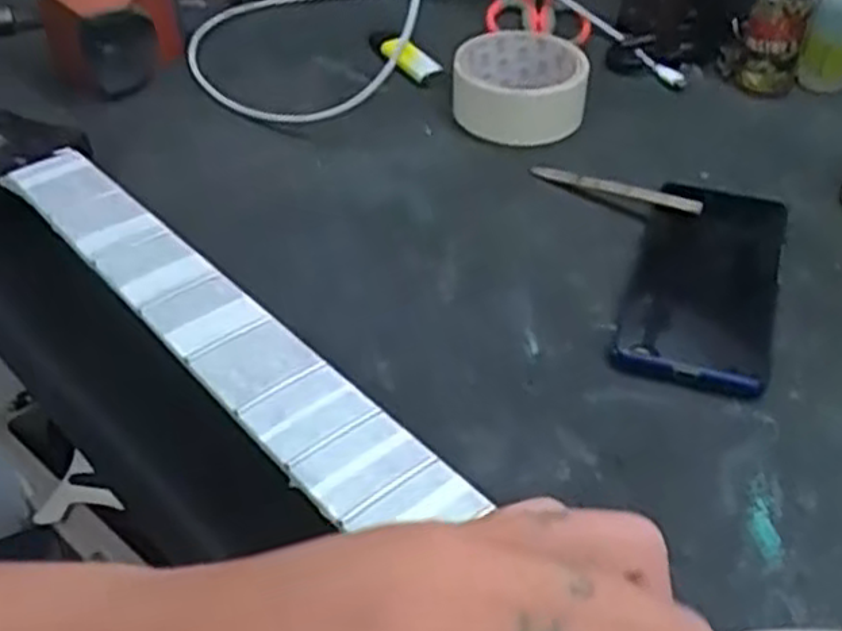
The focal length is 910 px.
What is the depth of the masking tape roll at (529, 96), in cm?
63.4
